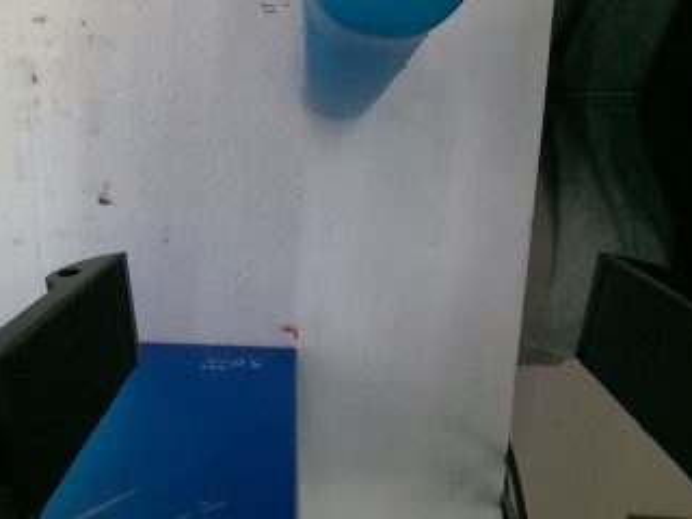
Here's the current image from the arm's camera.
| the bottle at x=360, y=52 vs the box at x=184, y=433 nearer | bottle |
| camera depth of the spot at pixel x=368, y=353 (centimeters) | 29 |
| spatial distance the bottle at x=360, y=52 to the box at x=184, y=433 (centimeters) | 16 |
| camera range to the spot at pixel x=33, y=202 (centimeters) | 26 |
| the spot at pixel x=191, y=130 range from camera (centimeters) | 26 |
